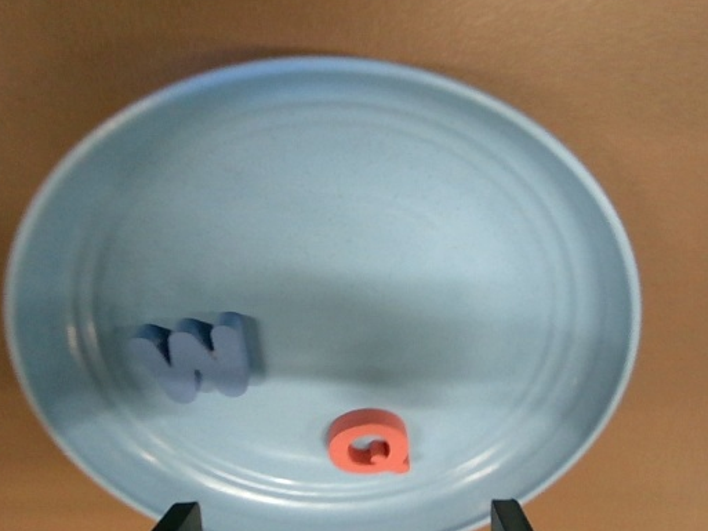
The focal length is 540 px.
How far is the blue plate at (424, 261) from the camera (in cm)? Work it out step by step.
Actual size ≈ 18.6 cm
Edge pixels: (6, 307), (638, 307)
Apparent size = 638 − 6 = 632 px
Distance = focal length × actual size ÷ apparent size = 540 × 18.6 ÷ 632 = 15.9 cm
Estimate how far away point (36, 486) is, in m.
0.23
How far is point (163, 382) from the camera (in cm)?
18.9
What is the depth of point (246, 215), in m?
0.16
